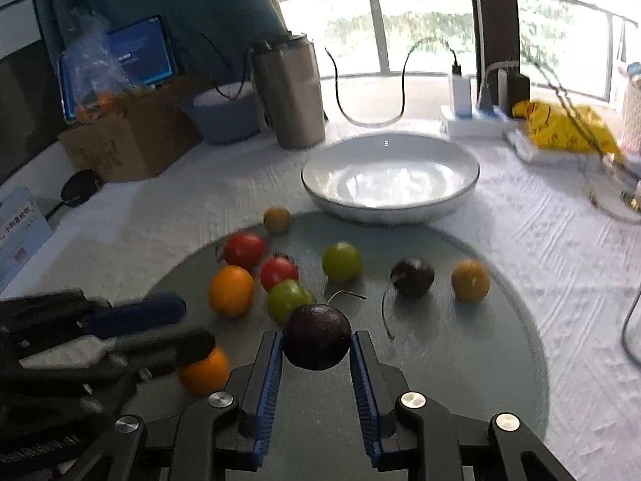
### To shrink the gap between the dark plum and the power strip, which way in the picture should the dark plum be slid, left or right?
right

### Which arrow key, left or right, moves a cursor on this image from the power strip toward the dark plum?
left

